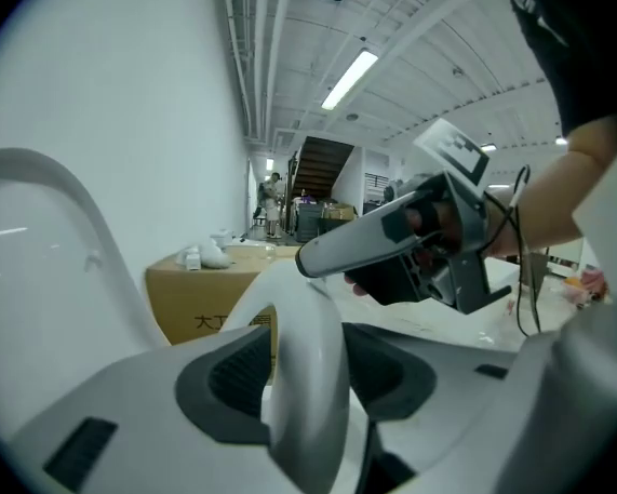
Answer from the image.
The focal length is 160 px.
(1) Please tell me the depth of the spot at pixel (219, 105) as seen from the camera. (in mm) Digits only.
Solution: 1238
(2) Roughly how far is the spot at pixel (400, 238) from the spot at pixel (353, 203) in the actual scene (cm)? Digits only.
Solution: 413.7
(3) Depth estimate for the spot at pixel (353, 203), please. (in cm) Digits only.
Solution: 393.8
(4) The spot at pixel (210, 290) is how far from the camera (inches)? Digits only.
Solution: 23.4
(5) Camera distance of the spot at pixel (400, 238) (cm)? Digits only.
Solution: 9.5
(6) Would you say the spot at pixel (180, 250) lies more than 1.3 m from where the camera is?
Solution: no
